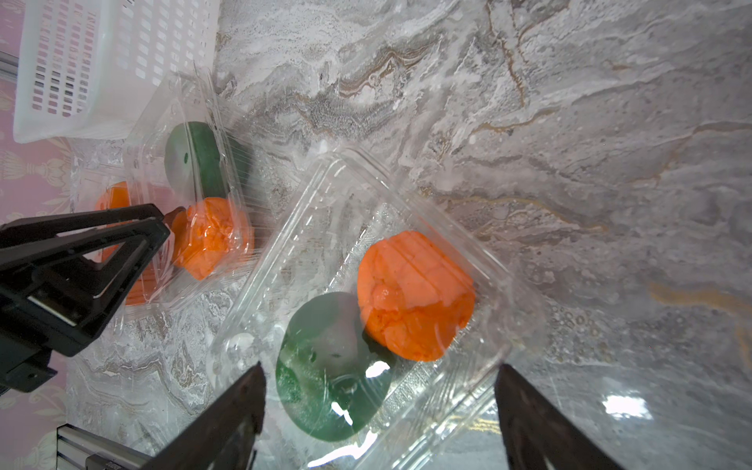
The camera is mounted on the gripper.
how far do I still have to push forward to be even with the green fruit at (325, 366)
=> Ignoring sideways offset, the green fruit at (325, 366) is ahead of the fingertips along the gripper's pointing direction by 3.2 cm.
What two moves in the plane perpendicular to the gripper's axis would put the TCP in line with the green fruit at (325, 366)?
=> The alignment correction needed for the green fruit at (325, 366) in gripper coordinates is 2.8 cm left and 3.4 cm down.
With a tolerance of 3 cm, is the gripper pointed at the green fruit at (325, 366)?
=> No.
